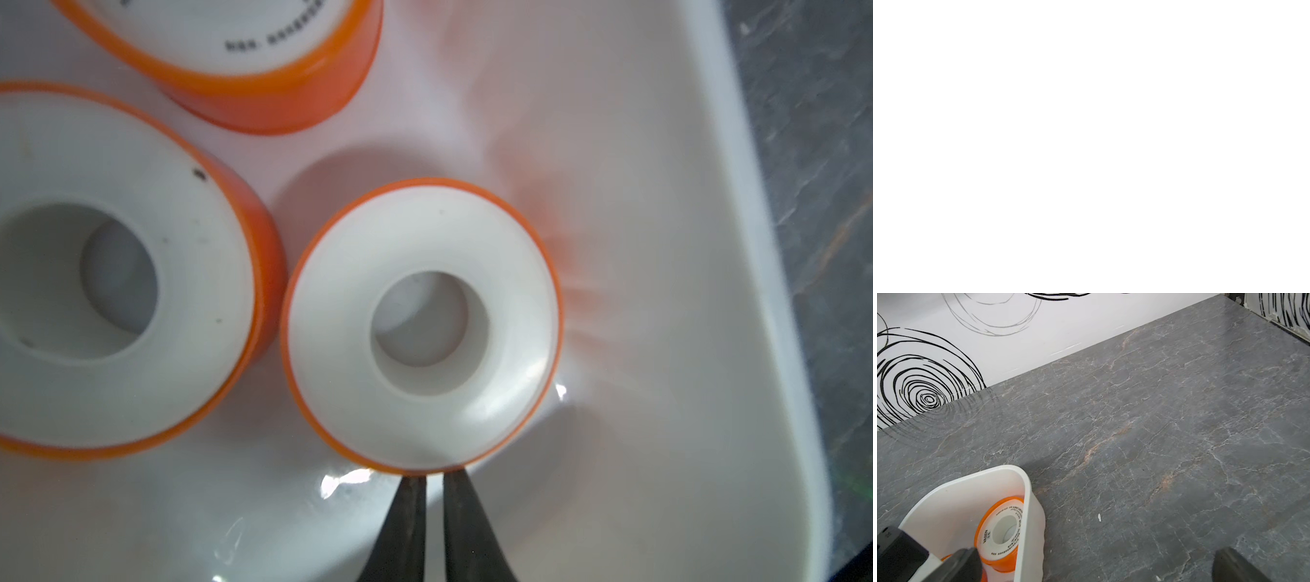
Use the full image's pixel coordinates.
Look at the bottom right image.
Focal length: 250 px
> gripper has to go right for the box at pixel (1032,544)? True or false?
False.
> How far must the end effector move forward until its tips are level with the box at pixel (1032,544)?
Something like 96 millimetres.
